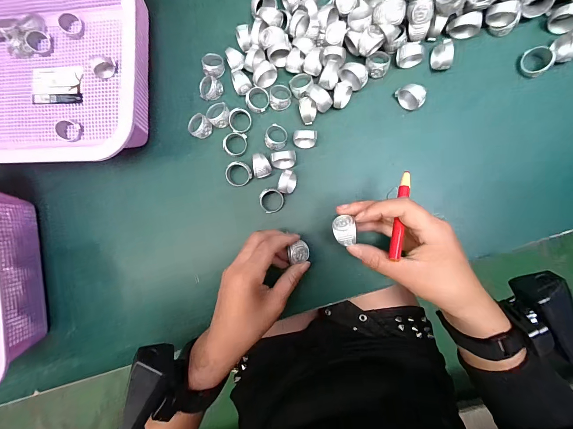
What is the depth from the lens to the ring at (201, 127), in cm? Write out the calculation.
Opposite edges: (200, 113), (200, 139)
Actual span across the view ≈ 3.0 cm
Span in the image = 139 - 113 = 26 px
Focal length ≈ 290 px
Depth = focal length · actual span / span in the image = 290 · 3.0 / 26 = 33.5 cm
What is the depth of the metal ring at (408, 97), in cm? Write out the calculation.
Opposite edges: (394, 96), (426, 96)
Actual span across the view ≈ 3.2 cm
Span in the image = 426 - 394 = 32 px
Depth = focal length · actual span / span in the image = 290 · 3.2 / 32 = 29.0 cm
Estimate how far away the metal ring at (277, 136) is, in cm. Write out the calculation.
Opposite edges: (276, 123), (276, 150)
Actual span across the view ≈ 2.9 cm
Span in the image = 150 - 123 = 27 px
Depth = focal length · actual span / span in the image = 290 · 2.9 / 27 = 31.1 cm
